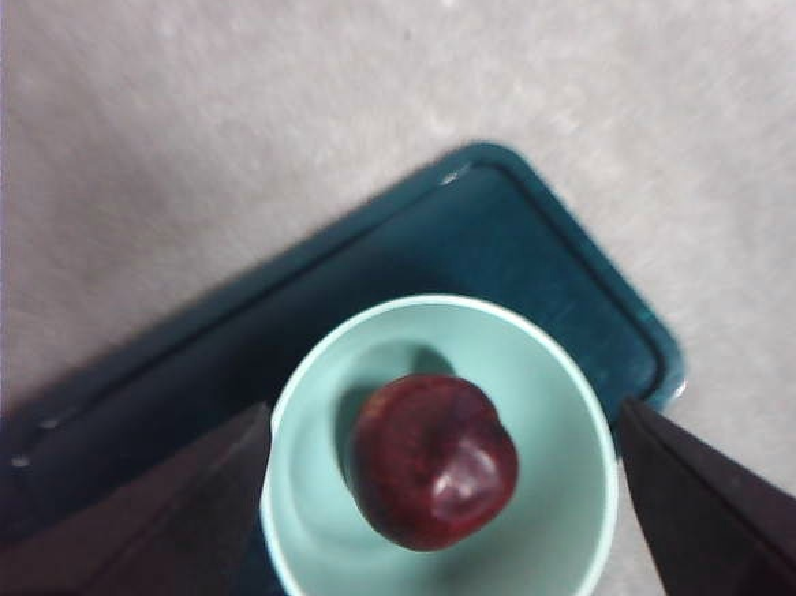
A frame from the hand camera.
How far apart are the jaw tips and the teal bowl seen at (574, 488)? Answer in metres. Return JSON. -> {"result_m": 0.129}
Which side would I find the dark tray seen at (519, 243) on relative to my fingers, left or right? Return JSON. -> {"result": "right"}
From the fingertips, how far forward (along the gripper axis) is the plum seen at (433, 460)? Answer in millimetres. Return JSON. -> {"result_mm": 70}
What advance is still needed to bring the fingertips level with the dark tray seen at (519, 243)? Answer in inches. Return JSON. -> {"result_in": 7.5}
